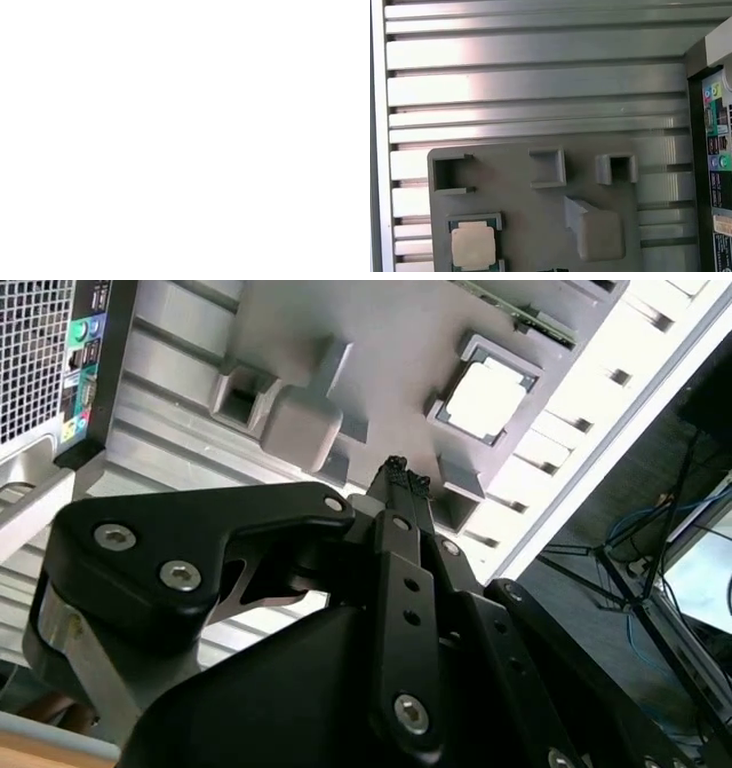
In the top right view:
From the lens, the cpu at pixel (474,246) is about 12.4 in away.
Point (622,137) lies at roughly 14.1 in from the camera.
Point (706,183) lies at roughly 13.5 in from the camera.
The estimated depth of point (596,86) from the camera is 14.2 in.
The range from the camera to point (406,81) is 13.7 in.
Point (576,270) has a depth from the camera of 13.2 in.
